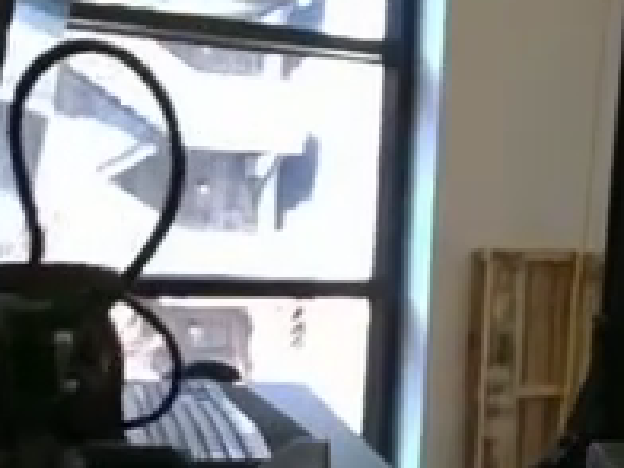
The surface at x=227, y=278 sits 3.56m from the camera.
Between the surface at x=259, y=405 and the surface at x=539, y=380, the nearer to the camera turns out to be the surface at x=259, y=405.
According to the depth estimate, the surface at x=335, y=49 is 3.56m from the camera.
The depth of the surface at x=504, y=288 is 3.52m.
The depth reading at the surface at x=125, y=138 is 3.38m.
